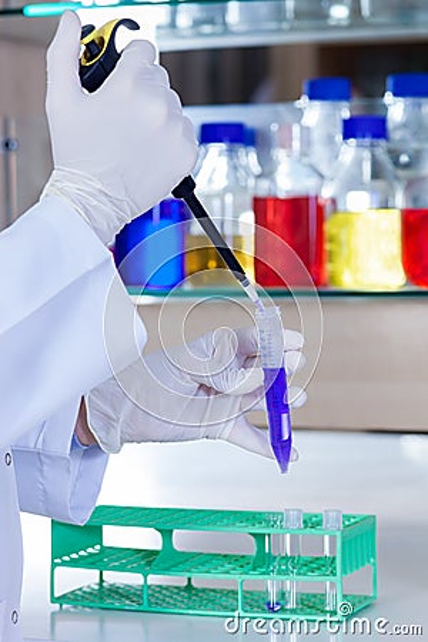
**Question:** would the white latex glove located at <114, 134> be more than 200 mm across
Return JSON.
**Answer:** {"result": false}

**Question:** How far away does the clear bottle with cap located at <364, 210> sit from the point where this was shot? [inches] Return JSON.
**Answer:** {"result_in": 103.5}

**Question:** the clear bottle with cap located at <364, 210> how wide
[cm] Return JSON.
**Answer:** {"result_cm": 8.8}

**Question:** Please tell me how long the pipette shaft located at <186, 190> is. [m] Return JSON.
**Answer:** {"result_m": 0.246}

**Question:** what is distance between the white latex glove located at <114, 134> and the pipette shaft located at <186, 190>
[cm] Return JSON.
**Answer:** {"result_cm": 9.8}

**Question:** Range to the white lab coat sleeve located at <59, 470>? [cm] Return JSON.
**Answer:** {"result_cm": 182.9}

